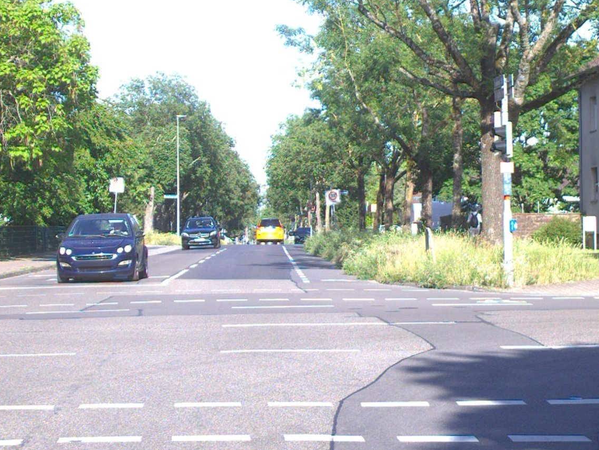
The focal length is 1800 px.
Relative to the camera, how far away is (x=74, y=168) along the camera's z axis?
66.2 meters

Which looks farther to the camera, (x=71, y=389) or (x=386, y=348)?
(x=386, y=348)

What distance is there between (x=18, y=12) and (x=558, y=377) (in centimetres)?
3918

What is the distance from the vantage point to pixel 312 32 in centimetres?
5689

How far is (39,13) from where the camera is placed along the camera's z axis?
172ft

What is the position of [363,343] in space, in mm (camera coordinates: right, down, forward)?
(700, 1287, 19720)

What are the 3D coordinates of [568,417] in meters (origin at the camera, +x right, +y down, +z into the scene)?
(1.89, 1.34, 12.64)

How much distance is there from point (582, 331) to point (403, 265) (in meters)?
15.9

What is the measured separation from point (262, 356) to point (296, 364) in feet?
4.24

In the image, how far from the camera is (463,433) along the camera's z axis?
11851 millimetres

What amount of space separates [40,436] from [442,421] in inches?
109

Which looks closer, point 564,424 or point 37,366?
point 564,424

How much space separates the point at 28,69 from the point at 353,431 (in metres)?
42.5

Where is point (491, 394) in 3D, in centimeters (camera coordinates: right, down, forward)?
(151, 132, 1419)

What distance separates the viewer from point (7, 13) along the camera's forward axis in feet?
187

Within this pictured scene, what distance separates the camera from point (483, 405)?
13388 millimetres

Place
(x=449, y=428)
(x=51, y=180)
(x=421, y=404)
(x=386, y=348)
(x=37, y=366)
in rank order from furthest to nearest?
(x=51, y=180) → (x=386, y=348) → (x=37, y=366) → (x=421, y=404) → (x=449, y=428)

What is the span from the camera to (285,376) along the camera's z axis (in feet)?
51.4

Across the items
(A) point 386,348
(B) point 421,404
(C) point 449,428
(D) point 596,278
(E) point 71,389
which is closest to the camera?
(C) point 449,428

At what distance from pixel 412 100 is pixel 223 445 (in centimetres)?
5489

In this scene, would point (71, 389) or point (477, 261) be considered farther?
point (477, 261)

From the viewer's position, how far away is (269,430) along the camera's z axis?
12.0 metres

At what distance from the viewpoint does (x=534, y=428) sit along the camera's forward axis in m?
12.0
